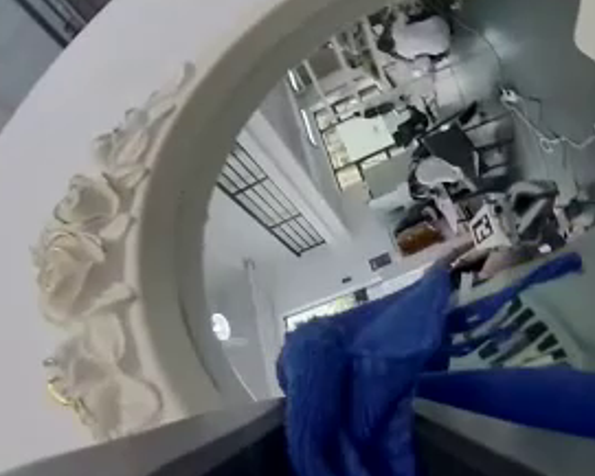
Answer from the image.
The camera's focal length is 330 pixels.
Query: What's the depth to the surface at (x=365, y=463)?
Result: Depth: 8.2 centimeters.
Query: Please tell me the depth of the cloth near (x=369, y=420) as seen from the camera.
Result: That's 8.7 centimeters.
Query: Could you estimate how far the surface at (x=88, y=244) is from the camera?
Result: Somewhere near 17.9 centimeters.
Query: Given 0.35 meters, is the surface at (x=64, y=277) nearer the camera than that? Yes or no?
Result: yes
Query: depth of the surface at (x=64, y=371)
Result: It's roughly 13.7 centimeters from the lens.
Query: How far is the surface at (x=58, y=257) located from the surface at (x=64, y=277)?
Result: Just about 1.8 centimeters.
